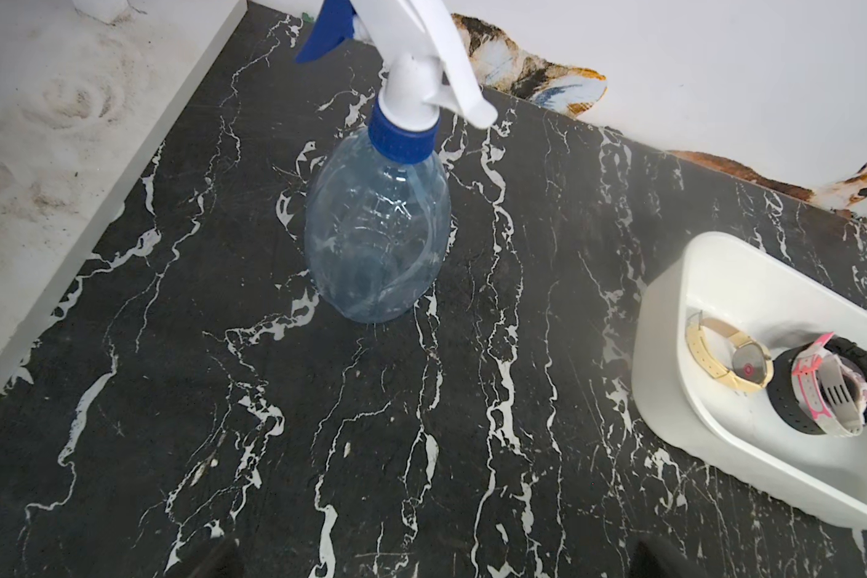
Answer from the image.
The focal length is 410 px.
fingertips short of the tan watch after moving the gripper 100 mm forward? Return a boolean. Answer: true
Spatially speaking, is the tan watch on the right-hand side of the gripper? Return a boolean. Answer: true
